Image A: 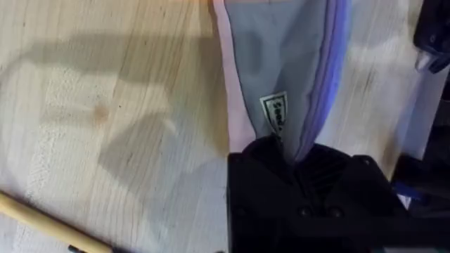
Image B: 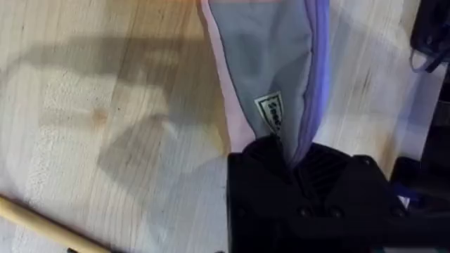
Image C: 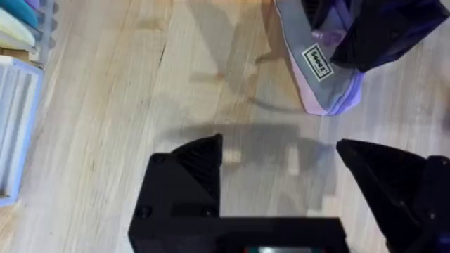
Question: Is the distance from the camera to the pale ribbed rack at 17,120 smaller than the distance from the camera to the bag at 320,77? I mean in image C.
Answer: no

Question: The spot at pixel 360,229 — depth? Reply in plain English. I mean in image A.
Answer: Looks like 10.5 cm.

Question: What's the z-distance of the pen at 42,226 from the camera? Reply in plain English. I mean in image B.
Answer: I'd estimate 19.7 cm.

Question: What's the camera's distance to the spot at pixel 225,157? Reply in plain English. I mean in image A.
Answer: Roughly 24.1 cm.

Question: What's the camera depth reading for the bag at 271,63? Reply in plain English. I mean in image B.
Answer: It's about 17.9 cm away.

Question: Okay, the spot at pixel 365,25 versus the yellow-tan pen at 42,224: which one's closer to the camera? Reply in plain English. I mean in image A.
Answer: The yellow-tan pen at 42,224, by the look of it.

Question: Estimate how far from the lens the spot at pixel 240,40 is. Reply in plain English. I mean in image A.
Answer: Approximately 19.0 cm.

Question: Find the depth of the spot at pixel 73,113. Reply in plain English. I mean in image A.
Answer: 20.0 cm from the camera.

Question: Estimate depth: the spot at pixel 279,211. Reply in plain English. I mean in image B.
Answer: That's 12.2 cm.

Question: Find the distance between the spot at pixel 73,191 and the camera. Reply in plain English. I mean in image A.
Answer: Somewhere near 20.7 cm.

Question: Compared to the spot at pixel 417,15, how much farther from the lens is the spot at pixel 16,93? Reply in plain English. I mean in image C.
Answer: The spot at pixel 16,93 sits 16.5 cm further back.

